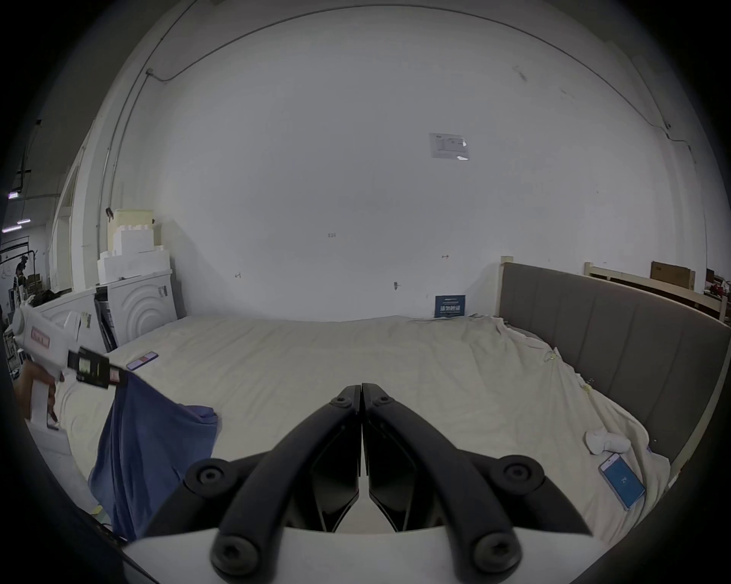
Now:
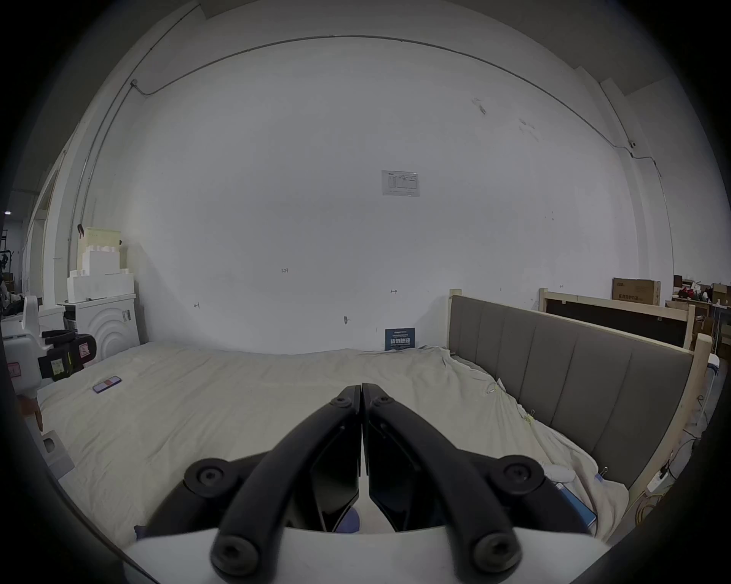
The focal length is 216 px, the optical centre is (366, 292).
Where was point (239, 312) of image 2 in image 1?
[283, 279]
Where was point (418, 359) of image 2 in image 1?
[472, 327]
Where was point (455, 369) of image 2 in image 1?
[511, 337]
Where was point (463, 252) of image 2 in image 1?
[513, 219]
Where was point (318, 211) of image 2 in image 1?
[365, 174]
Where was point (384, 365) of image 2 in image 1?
[438, 331]
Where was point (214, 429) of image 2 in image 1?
[264, 399]
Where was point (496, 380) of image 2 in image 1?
[552, 349]
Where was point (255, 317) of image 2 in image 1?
[301, 284]
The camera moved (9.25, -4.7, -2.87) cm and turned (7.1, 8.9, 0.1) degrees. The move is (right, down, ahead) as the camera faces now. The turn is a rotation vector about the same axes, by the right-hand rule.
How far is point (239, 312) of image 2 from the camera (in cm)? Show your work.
Match in image 1: (283, 279)
Lens distortion: too large to triangulate
Estimated depth ≈ 115.1 cm
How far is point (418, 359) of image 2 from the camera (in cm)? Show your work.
Match in image 1: (472, 327)
Lens distortion: too large to triangulate
Estimated depth ≈ 99.2 cm
